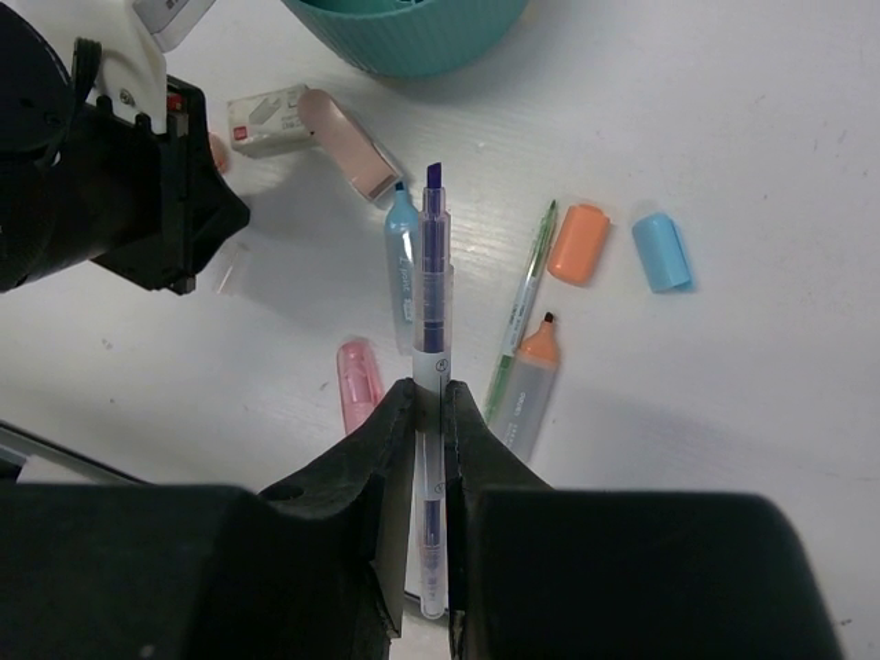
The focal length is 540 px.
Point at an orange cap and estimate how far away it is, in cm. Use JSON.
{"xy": [575, 253], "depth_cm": 29.5}
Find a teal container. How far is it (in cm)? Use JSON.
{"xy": [387, 37], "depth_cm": 24.9}
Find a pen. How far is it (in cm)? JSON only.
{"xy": [527, 292], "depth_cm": 31.3}
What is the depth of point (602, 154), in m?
0.306
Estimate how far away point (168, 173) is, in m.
0.233
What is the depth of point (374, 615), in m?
0.069
